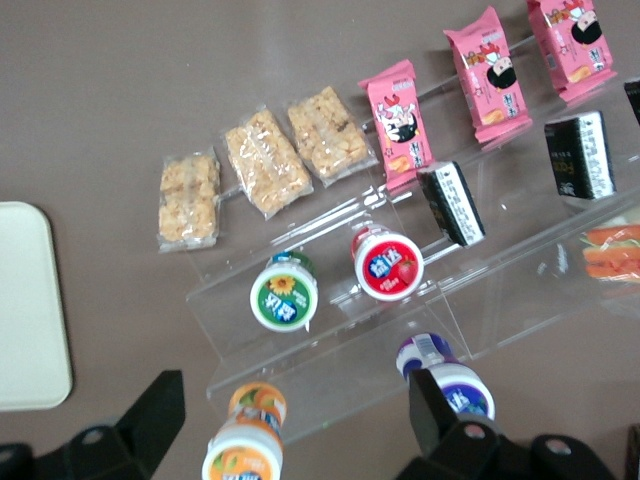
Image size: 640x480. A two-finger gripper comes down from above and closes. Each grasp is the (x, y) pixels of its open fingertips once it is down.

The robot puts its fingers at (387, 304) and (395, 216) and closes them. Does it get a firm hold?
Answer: Yes

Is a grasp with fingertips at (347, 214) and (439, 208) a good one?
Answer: No

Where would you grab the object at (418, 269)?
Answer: [[350, 288], [417, 233]]

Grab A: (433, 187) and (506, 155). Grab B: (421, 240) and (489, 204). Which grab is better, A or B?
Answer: B

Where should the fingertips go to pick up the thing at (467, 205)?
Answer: [[422, 215], [472, 191]]

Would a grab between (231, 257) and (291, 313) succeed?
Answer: No

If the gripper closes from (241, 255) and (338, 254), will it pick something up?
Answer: No

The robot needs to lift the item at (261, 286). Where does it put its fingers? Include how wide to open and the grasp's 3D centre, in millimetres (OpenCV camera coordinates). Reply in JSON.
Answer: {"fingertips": [[246, 276], [327, 303]], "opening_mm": 76, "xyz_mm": [-33, 44, 343]}

